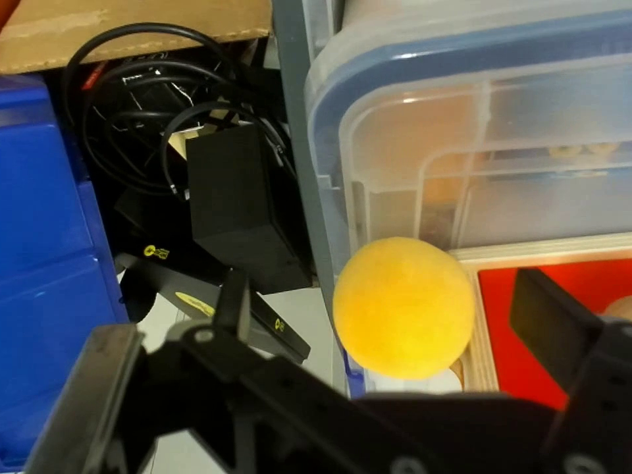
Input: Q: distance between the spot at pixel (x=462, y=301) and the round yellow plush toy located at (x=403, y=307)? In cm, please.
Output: 2.7
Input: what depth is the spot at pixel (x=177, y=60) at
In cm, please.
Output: 30.6
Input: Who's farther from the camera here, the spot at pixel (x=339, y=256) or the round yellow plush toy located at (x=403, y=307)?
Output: spot at pixel (x=339, y=256)
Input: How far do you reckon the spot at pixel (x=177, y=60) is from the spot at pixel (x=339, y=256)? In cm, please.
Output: 16.4
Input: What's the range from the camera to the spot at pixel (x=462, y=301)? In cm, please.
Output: 21.1
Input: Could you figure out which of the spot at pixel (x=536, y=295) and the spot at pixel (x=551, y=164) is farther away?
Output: spot at pixel (x=551, y=164)
